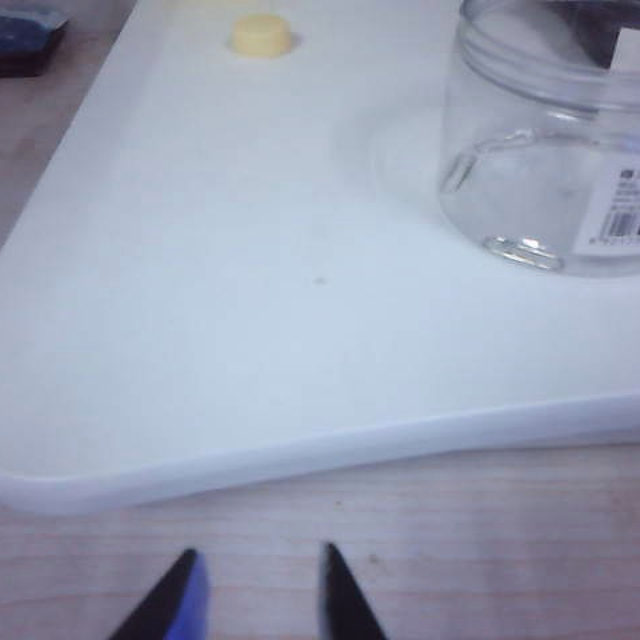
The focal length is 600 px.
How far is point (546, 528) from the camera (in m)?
0.199
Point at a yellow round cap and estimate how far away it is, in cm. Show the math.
Position in the image: (260, 34)
Edge pixels: (232, 36), (290, 36)
Apparent size = 290 - 232 = 58 px
Physical size ≈ 3.2 cm
Distance from the camera = focal length × physical size / apparent size = 600 × 3.2 / 58 = 33.1 cm
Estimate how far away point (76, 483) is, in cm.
15.8
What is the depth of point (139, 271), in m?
0.215
